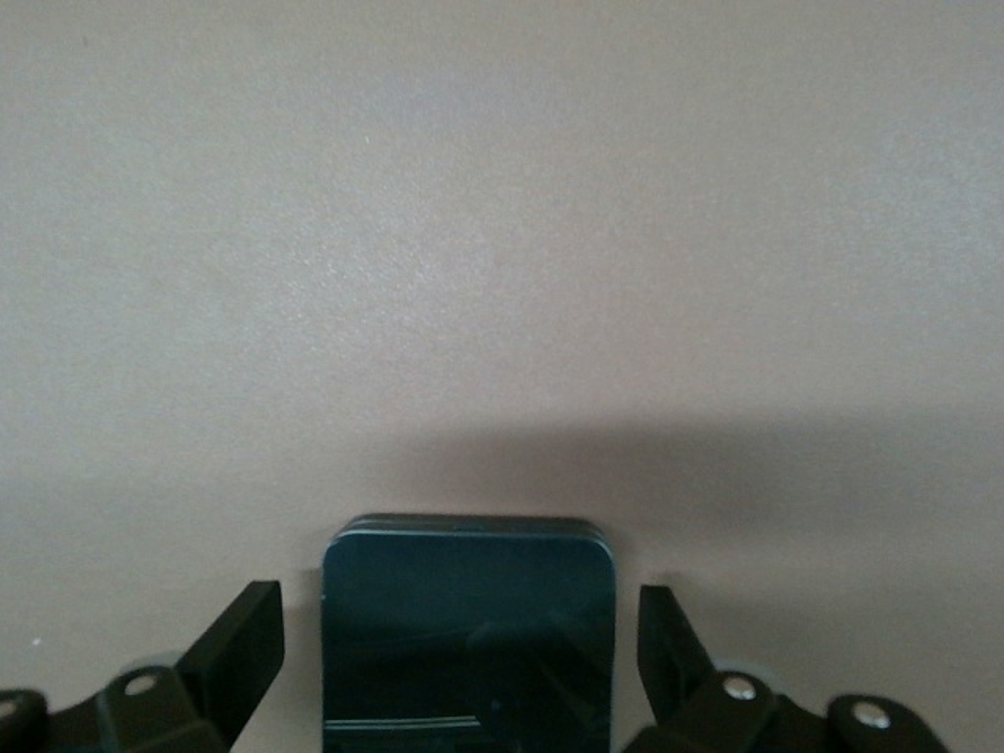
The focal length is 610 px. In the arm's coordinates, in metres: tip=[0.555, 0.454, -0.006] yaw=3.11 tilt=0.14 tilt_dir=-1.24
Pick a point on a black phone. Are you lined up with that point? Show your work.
Black phone: at (466, 573)
Going straight down, the gripper lands at: (465, 599)
Error right in the picture ≈ 0.003 m
Error up in the picture ≈ 0.013 m
Picture right, in the arm's axes = (cos(yaw), sin(yaw)) = (cos(3.11), sin(3.11)) = (-1.000, 0.032)
Picture up, in the arm's axes = (-sin(yaw), cos(yaw)) = (-0.032, -1.000)
Move = error right * picture right + error up * picture up = 0.003 * (-1.000, 0.032) + 0.013 * (-0.032, -1.000) = (-0.003, -0.013) m
Goal = tip + move = (0.555, 0.454) + (-0.003, -0.013) = (0.552, 0.441) m
Length of the move = sqrt((-0.003)^2 + (-0.013)^2) = 0.013 m
Lined up (within 0.02 m)? 0.013 < 0.02, so yes
